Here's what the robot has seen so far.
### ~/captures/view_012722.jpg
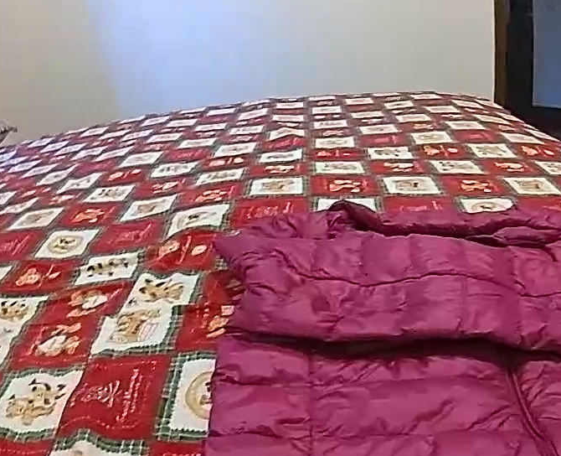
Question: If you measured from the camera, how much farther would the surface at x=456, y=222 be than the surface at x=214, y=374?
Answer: 0.20 m, approximately.

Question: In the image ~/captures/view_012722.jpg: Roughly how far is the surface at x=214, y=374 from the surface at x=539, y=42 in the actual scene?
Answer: Estimated: 4.59 m.

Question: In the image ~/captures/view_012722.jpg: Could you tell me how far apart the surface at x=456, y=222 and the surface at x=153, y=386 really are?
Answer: It's about 0.37 m.

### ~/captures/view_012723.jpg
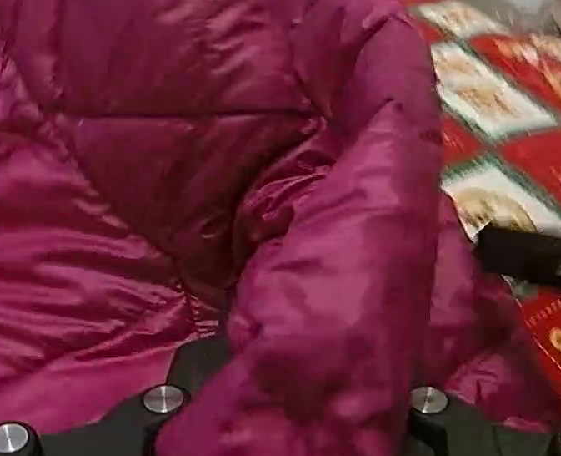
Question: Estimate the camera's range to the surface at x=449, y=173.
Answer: I'd say 0.30 m.

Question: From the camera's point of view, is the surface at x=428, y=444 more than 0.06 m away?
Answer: Yes.

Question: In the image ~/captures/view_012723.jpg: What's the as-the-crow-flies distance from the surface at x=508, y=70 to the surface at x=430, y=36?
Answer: Approximately 0.09 m.

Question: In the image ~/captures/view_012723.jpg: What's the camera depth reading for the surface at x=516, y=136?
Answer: Approximately 0.32 m.

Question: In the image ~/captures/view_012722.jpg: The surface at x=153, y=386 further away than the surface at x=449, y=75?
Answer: No.

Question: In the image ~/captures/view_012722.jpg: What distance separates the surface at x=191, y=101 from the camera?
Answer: Approximately 2.45 m.

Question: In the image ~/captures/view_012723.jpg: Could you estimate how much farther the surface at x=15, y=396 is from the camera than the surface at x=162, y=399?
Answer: Around 0.06 m, I think.

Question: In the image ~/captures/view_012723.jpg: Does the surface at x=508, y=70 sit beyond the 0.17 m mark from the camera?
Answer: Yes.

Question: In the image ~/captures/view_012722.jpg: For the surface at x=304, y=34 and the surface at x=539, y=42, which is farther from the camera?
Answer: The surface at x=539, y=42 sits farther back.

